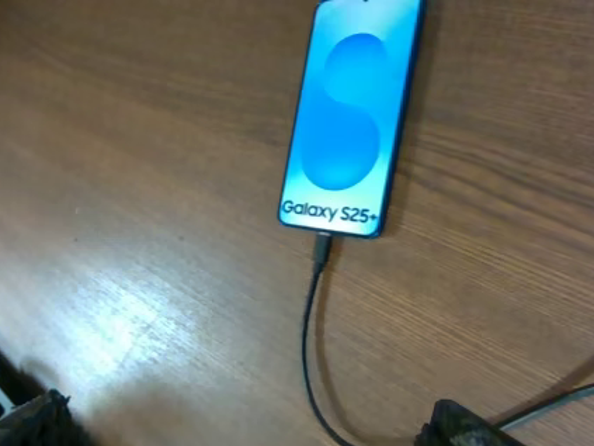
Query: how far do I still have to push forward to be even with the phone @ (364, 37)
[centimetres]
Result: The gripper's remaining advance to be level with the phone @ (364, 37) is 25.7 cm.
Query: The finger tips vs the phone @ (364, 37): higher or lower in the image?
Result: In the image, the finger tips appear lower than the phone @ (364, 37).
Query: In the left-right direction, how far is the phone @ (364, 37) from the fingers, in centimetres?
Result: To be in line with the phone @ (364, 37), the fingertips should slide 7.1 cm to the right.
